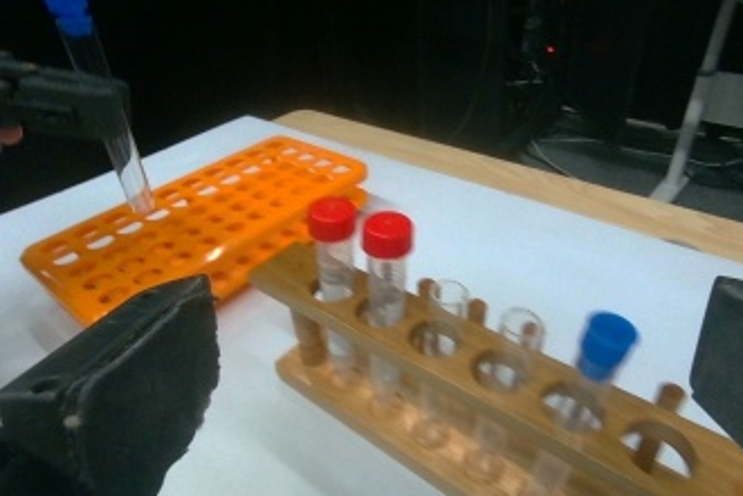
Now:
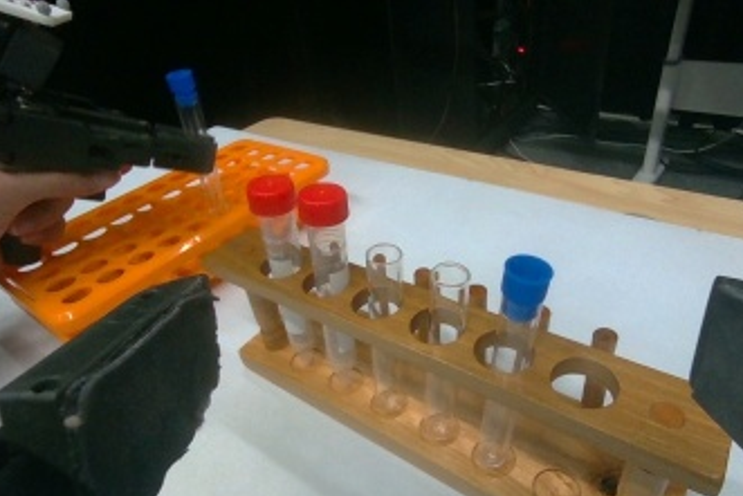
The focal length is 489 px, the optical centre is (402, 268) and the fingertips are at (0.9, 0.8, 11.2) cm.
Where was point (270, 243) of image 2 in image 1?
[325, 267]
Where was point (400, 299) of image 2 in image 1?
[459, 336]
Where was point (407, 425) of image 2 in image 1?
[449, 458]
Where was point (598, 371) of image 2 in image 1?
[672, 436]
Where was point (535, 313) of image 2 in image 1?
[610, 372]
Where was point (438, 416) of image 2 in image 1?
[482, 451]
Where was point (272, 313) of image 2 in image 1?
[314, 330]
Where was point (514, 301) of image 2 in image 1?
[593, 360]
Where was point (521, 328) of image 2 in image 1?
[595, 386]
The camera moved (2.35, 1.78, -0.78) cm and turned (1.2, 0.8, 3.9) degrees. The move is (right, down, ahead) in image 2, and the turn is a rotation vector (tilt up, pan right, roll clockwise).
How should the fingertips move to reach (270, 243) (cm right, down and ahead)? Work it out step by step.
Match in image 1: (325, 267)
Lens distortion: small
With the camera's turn undone = (325, 267) rotated by (-1.2, -0.8, -3.9) degrees = (318, 283)
Shift in x = 318 - 270 = 48 px
Pixels from centre = 318 - 402 = -84 px
Depth = (focal length * move right - pixels from centre * move ahead) / shift = (489 * 2.35 - (-84) * (-0.78)) / 48 = (1149.15 - 65.52) / 48 = 1083.63 / 48 = 22.6 cm
Right of the camera = (x - centre x) * depth / focal length = (270 - 402) * 22.6 / 489 = -6.1 cm
Down from the camera = (y - centre y) * depth / focal length = (243 - 268) * 22.6 / 489 = -1.2 cm
From the fingertips = (right, down, depth) - fingertips = (-6.1, -1.2, 22.6) - (0.9, 0.8, 11.2) = (-7.0, -2.0, 11.4) cm
Would closing now pinch that exact spot? no
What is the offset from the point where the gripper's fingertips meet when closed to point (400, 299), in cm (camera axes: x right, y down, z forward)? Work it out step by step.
Match in image 1: (459, 336)
Lens distortion: small
With the camera's turn undone = (459, 336) rotated by (-1.2, -0.8, -3.9) degrees = (457, 343)
Shift in x = 457 - 400 = 57 px
Pixels from centre = 457 - 402 = 55 px
Depth = (focal length * move right - pixels from centre * move ahead) / shift = (489 * 2.35 - 55 * (-0.78)) / 57 = (1149.15 - (-42.9)) / 57 = 1192.05 / 57 = 20.9 cm
Right of the camera = (x - centre x) * depth / focal length = (400 - 402) * 20.9 / 489 = -0.1 cm
Down from the camera = (y - centre y) * depth / focal length = (299 - 268) * 20.9 / 489 = 1.3 cm
From the fingertips = (right, down, depth) - fingertips = (-0.1, 1.3, 20.9) - (0.9, 0.8, 11.2) = (-1.0, 0.5, 9.7) cm
Would closing now pinch that exact spot? no
